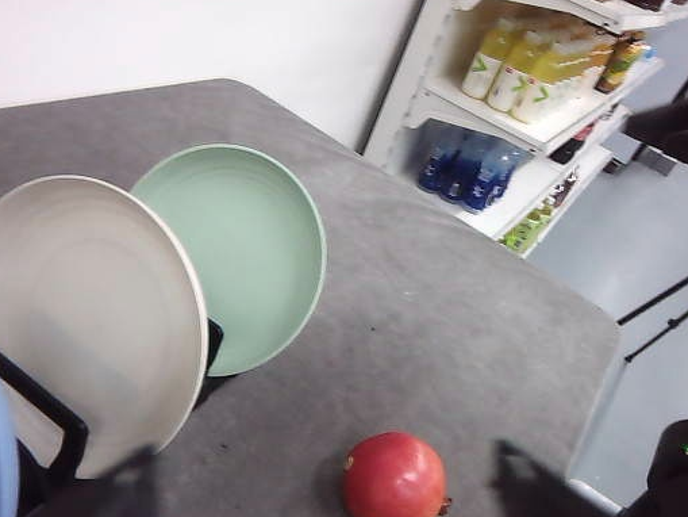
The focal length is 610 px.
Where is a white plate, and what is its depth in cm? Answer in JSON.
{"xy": [75, 283], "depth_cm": 44.3}
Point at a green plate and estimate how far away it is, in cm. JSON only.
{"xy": [246, 222], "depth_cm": 55.5}
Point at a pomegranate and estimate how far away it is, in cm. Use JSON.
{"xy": [394, 470], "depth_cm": 46.7}
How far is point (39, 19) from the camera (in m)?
0.748
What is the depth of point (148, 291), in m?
0.425
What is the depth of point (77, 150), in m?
0.762
